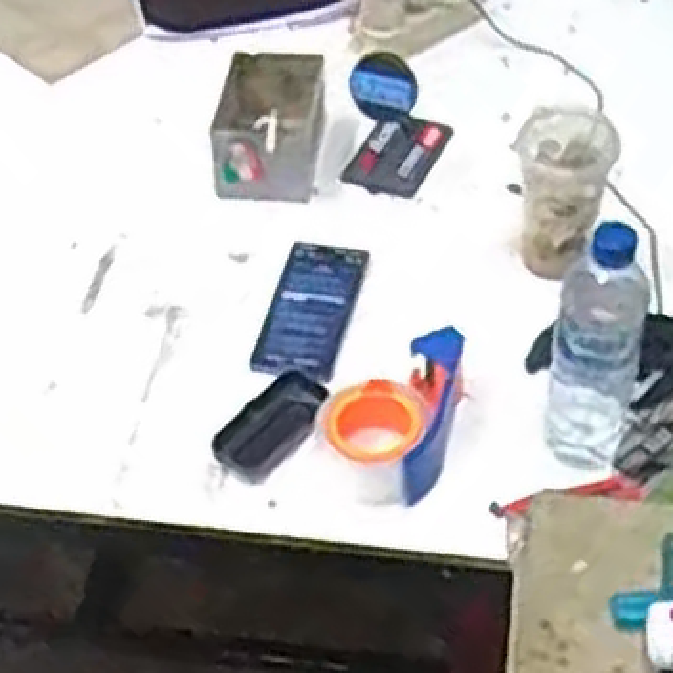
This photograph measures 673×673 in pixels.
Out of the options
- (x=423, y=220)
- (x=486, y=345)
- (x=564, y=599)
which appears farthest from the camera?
(x=423, y=220)

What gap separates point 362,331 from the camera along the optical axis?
1.163 meters

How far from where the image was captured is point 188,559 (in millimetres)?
1721

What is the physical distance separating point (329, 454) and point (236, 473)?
0.264 ft

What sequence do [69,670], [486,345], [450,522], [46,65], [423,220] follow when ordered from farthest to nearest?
[69,670] > [46,65] > [423,220] > [486,345] > [450,522]

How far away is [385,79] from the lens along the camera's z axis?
1.235m

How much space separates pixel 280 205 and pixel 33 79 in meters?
0.390

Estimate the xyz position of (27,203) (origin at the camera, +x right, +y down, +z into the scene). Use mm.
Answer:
(-313, -134, 1321)

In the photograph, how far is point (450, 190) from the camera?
1306 mm

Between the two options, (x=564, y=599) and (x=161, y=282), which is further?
(x=161, y=282)

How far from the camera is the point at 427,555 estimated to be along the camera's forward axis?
1.026m

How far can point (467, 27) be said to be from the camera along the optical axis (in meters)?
1.463

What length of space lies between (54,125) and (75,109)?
3.6 centimetres

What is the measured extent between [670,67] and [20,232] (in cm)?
74.9

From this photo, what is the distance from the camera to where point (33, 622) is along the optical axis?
5.658ft

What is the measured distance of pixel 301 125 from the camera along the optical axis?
131.9cm

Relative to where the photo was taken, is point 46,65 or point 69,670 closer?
point 46,65

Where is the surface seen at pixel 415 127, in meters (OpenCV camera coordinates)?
(0.081, -0.213, 1.344)

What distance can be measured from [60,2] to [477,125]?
528mm

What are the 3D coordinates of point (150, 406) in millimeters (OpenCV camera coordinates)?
(-162, 61, 1122)

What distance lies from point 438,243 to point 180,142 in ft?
1.006

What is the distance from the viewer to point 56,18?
1.533m

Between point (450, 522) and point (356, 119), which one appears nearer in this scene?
point (450, 522)
